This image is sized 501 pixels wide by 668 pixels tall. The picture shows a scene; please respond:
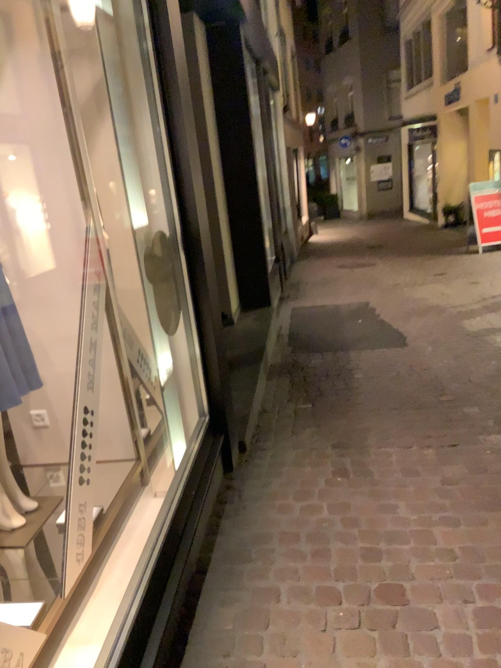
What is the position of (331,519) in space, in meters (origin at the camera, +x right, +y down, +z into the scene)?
(0.34, 0.79, 2.28)

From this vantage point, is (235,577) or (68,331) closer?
(235,577)

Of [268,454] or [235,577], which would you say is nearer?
[235,577]

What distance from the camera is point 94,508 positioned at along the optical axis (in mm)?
2049

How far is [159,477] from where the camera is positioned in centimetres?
279

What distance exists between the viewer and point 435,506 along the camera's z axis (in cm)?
230

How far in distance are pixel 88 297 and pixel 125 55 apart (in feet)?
3.41

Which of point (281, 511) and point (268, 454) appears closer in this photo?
point (281, 511)

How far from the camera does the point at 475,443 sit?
9.27 ft

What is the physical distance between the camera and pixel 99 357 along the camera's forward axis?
2600 mm

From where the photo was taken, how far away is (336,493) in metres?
2.47

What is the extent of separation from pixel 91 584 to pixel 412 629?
1.10 metres

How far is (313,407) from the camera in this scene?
353 cm

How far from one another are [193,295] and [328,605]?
1368 millimetres

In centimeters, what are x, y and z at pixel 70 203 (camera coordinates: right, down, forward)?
(-80, -55, 248)

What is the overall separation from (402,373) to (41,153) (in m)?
2.79

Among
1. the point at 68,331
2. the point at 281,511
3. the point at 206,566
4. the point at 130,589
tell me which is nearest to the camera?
the point at 130,589

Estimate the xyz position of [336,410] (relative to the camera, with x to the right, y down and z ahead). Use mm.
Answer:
(543, 516, 3457)

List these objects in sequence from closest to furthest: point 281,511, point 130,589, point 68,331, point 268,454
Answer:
point 130,589 → point 281,511 → point 68,331 → point 268,454

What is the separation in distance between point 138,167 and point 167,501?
4.47 feet

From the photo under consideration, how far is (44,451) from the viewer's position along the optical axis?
288cm

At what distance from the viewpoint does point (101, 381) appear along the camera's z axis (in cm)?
261

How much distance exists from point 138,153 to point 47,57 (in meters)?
0.55
